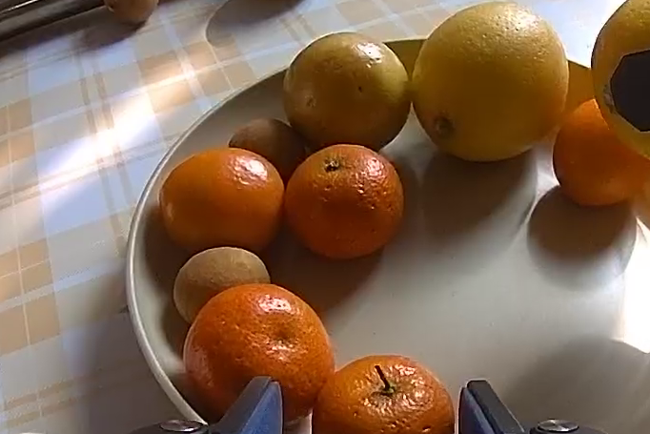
Operator: To make space for a caption beside the mandarin near <249, 331>, away from the lemon near <493, 72>, should the image be padded on the right or left edge?
Robot: left
Operator: Numbering them 1 and 2 from the right in this photo, which gets number 1, the mandarin near <249, 331> or the lemon near <493, 72>?
Robot: the lemon
Operator: If you stood where the camera is, facing the same way, which way, right or left, would you turn your head to look straight at the plate near <615, 319>?
Robot: right
